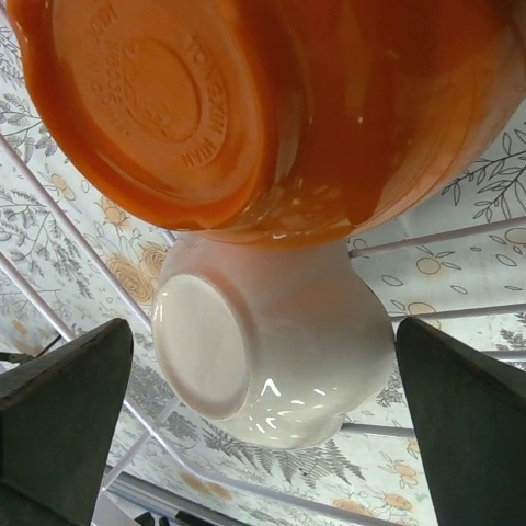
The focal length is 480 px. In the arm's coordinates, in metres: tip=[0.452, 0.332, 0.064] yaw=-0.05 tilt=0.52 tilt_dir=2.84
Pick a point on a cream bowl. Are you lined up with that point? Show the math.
Cream bowl: at (230, 346)
Where the gripper would land: (263, 326)
Gap right in the picture ≈ -0.006 m
Gap up in the picture ≈ -0.002 m
Picture right, in the arm's axes = (cos(yaw), sin(yaw)) = (cos(-0.05), sin(-0.05)) = (0.999, -0.050)
Picture up, in the arm's axes = (-sin(yaw), cos(yaw)) = (0.050, 0.999)
Move = gap right · picture right + gap up · picture up = -0.006 · (0.999, -0.050) + (-0.002) · (0.050, 0.999) = (-0.006, -0.002) m
New position = tip + move = (0.452, 0.332) + (-0.006, -0.002) = (0.446, 0.330) m
Length of the move = √((-0.006)² + (-0.002)²) = 0.006 m
Lined up (within 0.02 m)? 0.006 < 0.02, so yes
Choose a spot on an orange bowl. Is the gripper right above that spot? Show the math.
Orange bowl: at (256, 110)
Where the gripper would land: (263, 326)
Gap right in the picture ≈ 0.015 m
Gap up in the picture ≈ 0.084 m
Picture right, in the arm's axes = (cos(yaw), sin(yaw)) = (cos(-0.05), sin(-0.05)) = (0.999, -0.050)
Picture up, in the arm's axes = (-sin(yaw), cos(yaw)) = (0.050, 0.999)
Move = gap right · picture right + gap up · picture up = 0.015 · (0.999, -0.050) + 0.084 · (0.050, 0.999) = (0.019, 0.083) m
New position = tip + move = (0.452, 0.332) + (0.019, 0.083) = (0.471, 0.415) m
Length of the move = √(0.019² + 0.083²) = 0.085 m
Lined up (within 0.02 m)? 0.085 ≥ 0.02, so no
